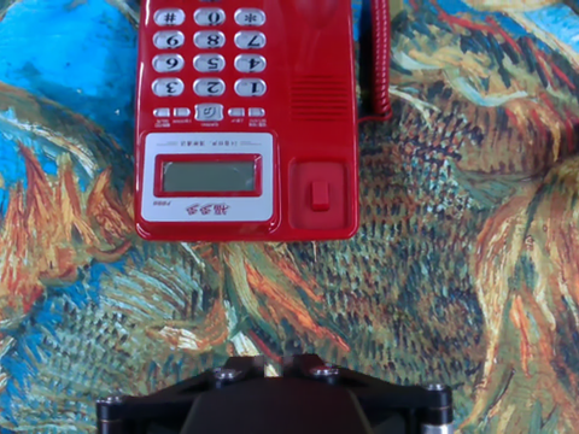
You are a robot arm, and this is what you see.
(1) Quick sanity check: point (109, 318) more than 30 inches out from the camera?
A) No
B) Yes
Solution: A
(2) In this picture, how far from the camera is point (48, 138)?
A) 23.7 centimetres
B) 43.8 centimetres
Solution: B
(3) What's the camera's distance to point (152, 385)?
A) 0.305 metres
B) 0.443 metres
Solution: B
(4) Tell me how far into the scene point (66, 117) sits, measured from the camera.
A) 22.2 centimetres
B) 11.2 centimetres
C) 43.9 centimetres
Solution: C
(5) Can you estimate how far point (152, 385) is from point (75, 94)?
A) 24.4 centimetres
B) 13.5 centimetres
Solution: A
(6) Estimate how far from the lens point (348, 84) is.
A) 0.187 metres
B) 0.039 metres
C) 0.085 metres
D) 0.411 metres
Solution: D
